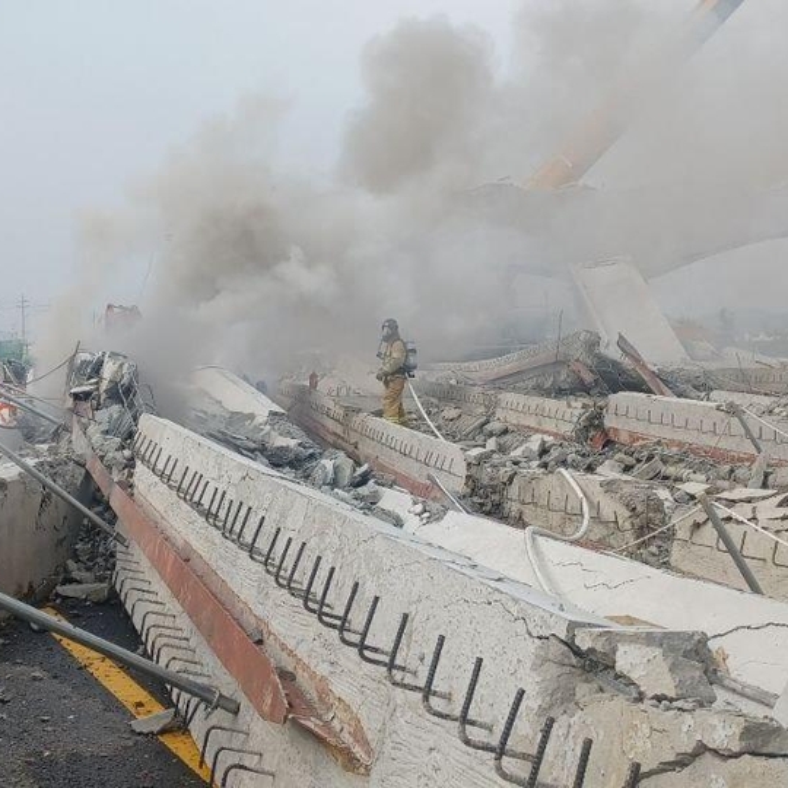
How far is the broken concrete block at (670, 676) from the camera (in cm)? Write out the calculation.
Edges: (613, 666), (711, 683)
Real size ≈ 20.0 cm
Apparent size = √((711 − 613)² + (683 − 666)²) = 99 px
Focal length ≈ 960 px
Distance from the camera = focal length × real size ÷ apparent size = 960 × 20.0 ÷ 99 = 193.9 cm
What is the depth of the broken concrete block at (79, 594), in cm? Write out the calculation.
Edges: (54, 592), (110, 592)
Real size ≈ 35.7 cm
Apparent size = 110 − 54 = 56 px
Distance from the camera = focal length × real size ÷ apparent size = 960 × 35.7 ÷ 56 = 612.0 cm
